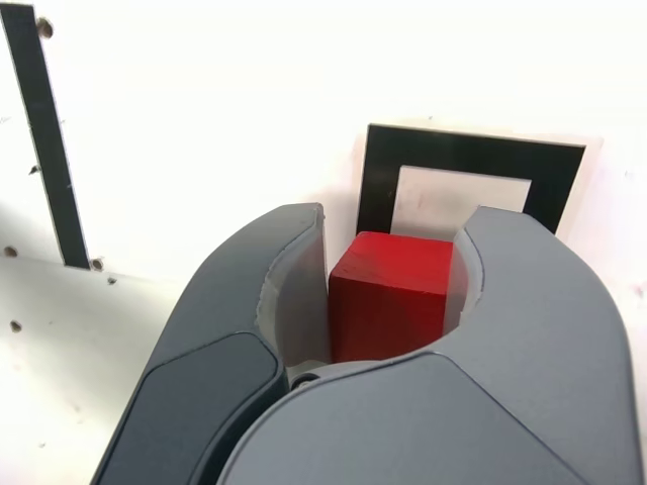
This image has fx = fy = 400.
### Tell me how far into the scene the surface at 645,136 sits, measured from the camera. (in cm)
17 cm

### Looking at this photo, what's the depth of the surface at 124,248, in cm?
25 cm

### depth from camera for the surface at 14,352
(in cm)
31 cm

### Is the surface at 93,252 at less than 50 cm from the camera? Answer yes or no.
Yes

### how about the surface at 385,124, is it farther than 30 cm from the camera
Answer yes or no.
No

